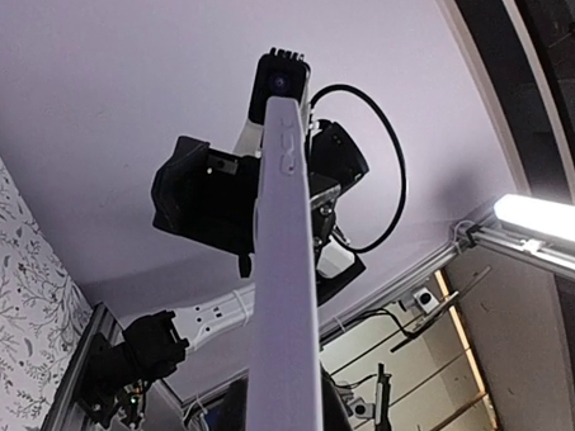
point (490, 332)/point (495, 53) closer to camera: point (495, 53)
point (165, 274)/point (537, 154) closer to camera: point (165, 274)
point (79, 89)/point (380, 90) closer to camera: point (79, 89)
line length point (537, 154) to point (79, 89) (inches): 109
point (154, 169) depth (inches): 30
